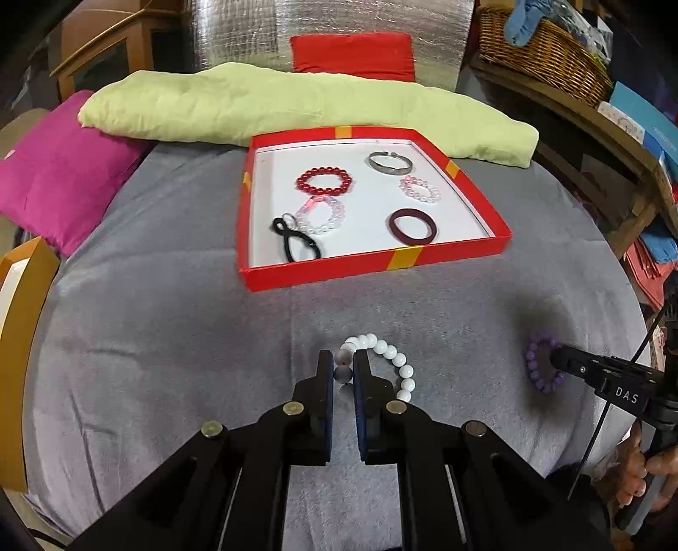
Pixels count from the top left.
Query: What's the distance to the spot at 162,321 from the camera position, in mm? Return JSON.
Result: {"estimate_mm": 182}
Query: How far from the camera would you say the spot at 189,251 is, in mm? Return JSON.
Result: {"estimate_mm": 227}
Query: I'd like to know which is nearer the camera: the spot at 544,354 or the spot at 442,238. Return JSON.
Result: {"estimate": "spot at 544,354"}
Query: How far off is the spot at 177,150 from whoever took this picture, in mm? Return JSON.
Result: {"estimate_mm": 338}
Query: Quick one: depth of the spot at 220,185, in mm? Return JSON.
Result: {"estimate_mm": 294}
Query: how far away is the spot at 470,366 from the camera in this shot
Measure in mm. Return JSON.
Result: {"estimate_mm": 175}
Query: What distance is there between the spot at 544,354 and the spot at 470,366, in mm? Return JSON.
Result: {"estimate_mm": 90}
